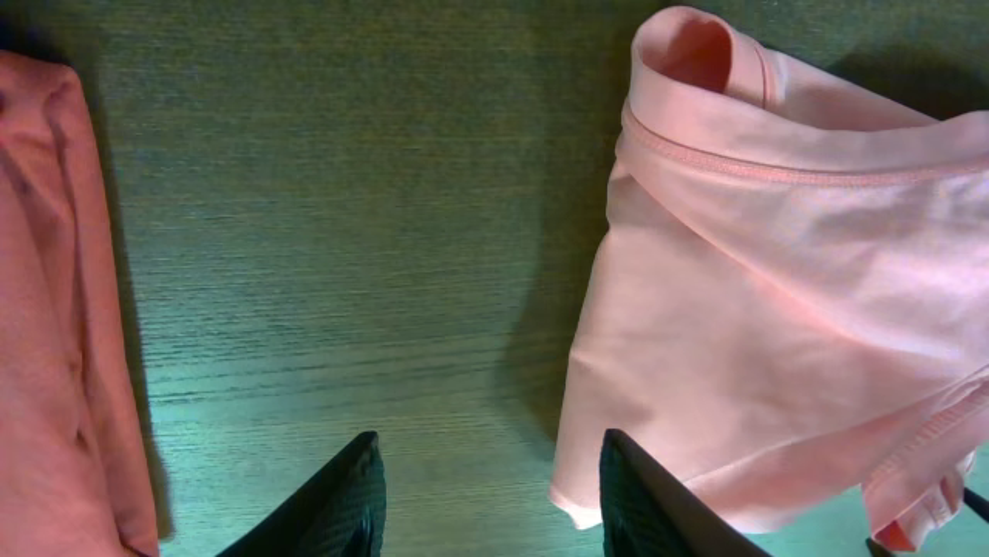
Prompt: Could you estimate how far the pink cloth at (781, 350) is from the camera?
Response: roughly 0.176 m

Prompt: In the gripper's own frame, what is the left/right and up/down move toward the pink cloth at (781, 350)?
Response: right: 0.101 m, down: 0.028 m

